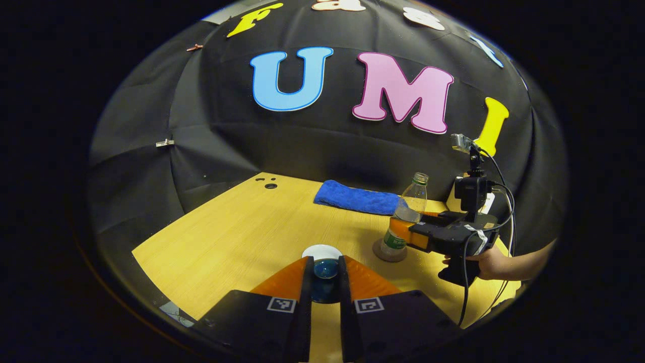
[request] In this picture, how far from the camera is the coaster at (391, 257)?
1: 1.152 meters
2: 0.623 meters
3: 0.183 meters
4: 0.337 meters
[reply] 4
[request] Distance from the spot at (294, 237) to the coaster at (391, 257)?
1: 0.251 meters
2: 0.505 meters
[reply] 1
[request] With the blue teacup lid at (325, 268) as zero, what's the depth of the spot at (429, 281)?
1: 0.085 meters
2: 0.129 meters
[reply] 2
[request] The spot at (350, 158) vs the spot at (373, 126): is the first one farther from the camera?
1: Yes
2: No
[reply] 1
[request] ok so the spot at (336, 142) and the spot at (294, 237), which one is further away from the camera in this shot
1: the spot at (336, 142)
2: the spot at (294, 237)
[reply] 1
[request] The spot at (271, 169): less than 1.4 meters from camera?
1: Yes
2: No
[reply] 1
